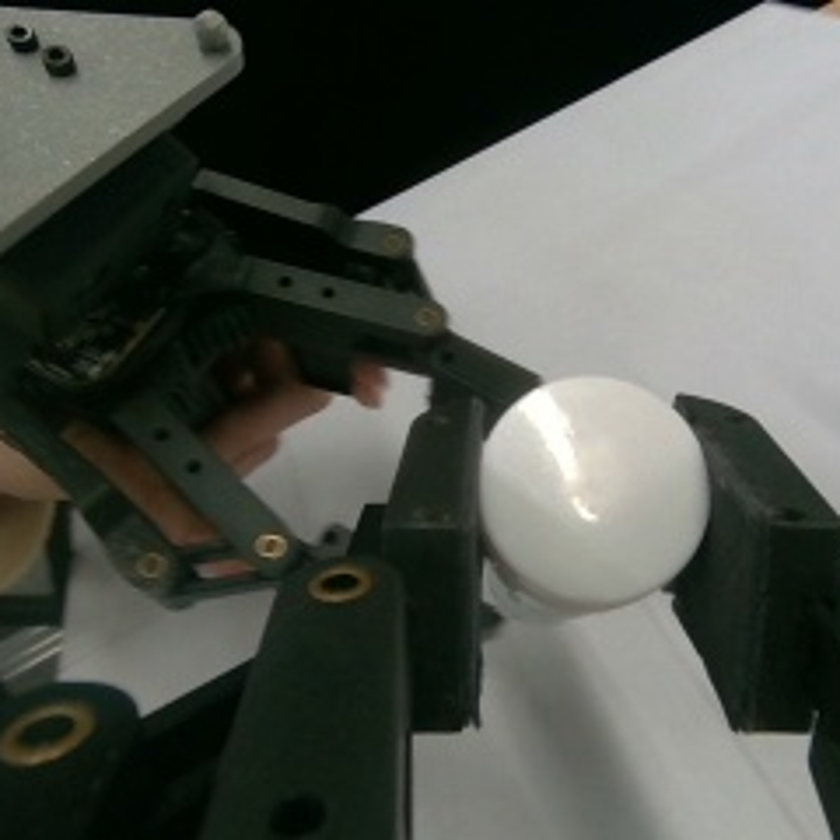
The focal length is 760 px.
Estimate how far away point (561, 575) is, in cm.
8.7
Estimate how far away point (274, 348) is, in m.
0.20
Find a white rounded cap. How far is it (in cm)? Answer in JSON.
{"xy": [589, 467], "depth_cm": 8.9}
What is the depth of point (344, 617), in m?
0.07
